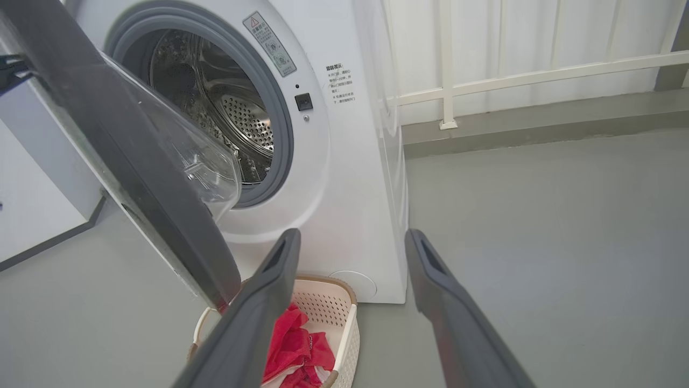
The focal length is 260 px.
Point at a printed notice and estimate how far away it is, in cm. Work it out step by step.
Position in the image: (341, 85)
Edge pixels: (337, 64), (343, 103)
Apparent size = sqrt((343 - 337)**2 + (103 - 64)**2) = 39 px
Physical size ~ 4.6 cm
Depth = focal length * physical size / apparent size = 260 * 4.6 / 39 = 30.7 cm
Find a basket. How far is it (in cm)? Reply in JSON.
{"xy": [324, 298], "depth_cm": 50.5}
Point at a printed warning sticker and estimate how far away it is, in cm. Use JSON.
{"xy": [254, 23], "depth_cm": 31.6}
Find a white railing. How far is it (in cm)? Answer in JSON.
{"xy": [491, 82], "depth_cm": 97.3}
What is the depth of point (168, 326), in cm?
66.6
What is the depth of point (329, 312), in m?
0.518
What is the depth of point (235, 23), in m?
0.320
